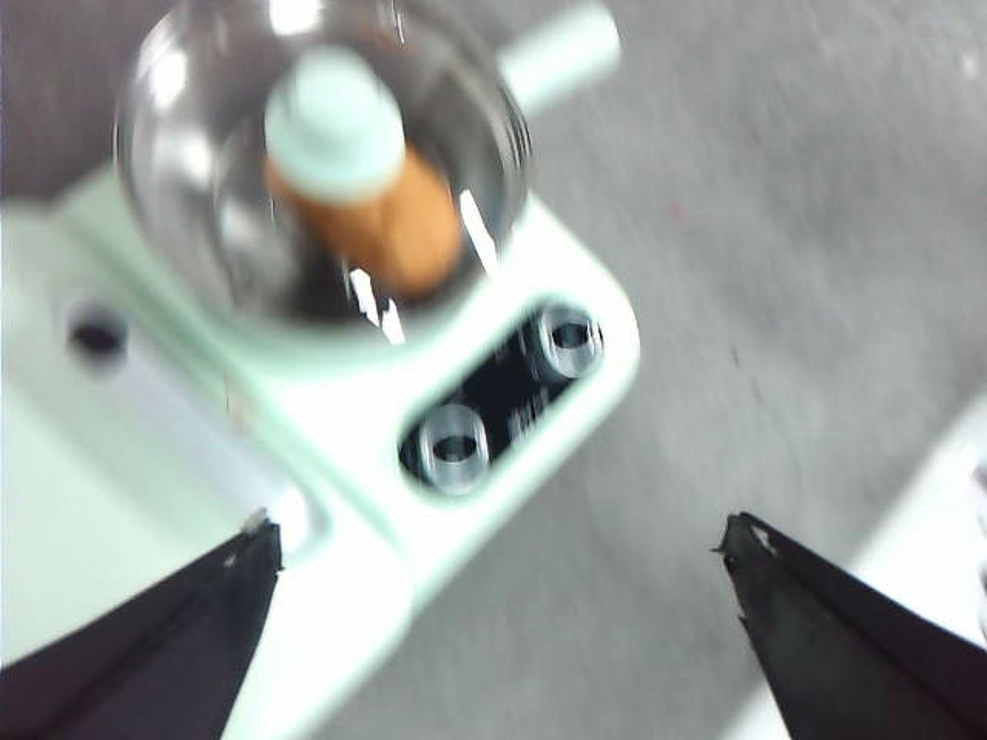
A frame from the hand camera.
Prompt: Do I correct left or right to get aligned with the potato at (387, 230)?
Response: left

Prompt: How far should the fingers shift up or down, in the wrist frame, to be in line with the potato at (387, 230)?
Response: Should be 2.5 cm up.

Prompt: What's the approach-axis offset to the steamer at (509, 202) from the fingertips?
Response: About 19.1 cm, forward only.

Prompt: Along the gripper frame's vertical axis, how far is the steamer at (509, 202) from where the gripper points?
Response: A correction of 3.5 cm up.

